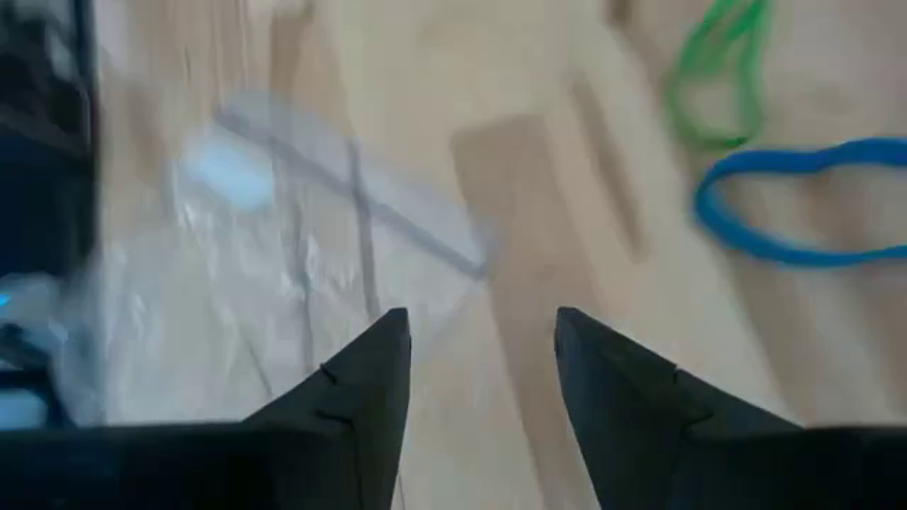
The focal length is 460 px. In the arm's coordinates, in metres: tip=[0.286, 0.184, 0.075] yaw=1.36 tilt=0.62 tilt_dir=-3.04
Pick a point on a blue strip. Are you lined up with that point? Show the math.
Blue strip: at (873, 150)
Where the gripper would land if lowered straight down: (520, 344)
Offset right in the picture ≈ 0.143 m
Offset up in the picture ≈ 0.074 m
Picture right, in the arm's axes = (cos(yaw), sin(yaw)) = (cos(1.36), sin(1.36)) = (0.209, 0.978)
Picture up, in the arm's axes = (-sin(yaw), cos(yaw)) = (-0.978, 0.209)
Move = offset right * picture right + offset up * picture up = 0.143 * (0.209, 0.978) + 0.074 * (-0.978, 0.209) = (-0.042, 0.155) m
Goal = tip + move = (0.286, 0.184) + (-0.042, 0.155) = (0.244, 0.339) m
Length of the move = sqrt((-0.042)^2 + 0.155^2) = 0.161 m
Lined up (within 0.02 m)? 0.161 >= 0.02, so no
